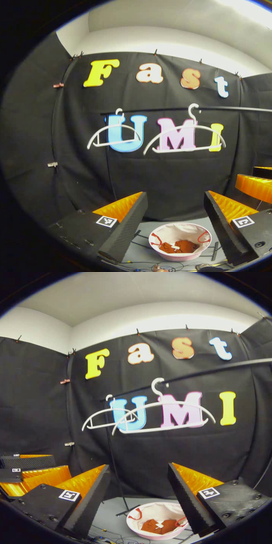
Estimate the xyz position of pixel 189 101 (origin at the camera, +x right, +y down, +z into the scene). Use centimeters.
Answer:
(43.8, -34.8, 91.7)

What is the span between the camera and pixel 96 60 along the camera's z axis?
911mm

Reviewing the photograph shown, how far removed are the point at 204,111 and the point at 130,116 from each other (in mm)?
626

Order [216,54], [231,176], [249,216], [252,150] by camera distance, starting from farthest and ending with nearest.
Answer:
[216,54], [231,176], [252,150], [249,216]

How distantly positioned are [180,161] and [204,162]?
0.23 m

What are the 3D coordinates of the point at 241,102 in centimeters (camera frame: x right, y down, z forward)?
(92.1, -37.1, 74.2)

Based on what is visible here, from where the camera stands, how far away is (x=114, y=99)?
923mm

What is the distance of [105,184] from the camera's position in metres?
0.94

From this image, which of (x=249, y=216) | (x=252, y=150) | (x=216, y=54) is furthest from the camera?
(x=216, y=54)

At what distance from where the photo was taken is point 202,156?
34.54 inches

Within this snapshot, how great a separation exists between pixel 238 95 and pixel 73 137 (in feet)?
5.22

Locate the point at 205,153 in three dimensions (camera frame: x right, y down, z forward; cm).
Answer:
(56.8, 16.7, 87.1)

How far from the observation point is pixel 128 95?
924 millimetres

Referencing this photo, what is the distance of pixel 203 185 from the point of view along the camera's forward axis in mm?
889

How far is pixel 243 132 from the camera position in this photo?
789mm

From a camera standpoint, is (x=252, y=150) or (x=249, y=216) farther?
(x=252, y=150)

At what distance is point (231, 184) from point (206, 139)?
59.5cm

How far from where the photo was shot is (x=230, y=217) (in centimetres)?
5.4

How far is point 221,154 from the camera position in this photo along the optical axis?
85.4 centimetres

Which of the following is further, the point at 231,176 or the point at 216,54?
the point at 216,54

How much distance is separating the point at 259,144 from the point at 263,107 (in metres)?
0.41

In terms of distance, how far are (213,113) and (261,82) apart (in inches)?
27.98

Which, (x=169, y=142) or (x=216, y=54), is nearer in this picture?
(x=169, y=142)
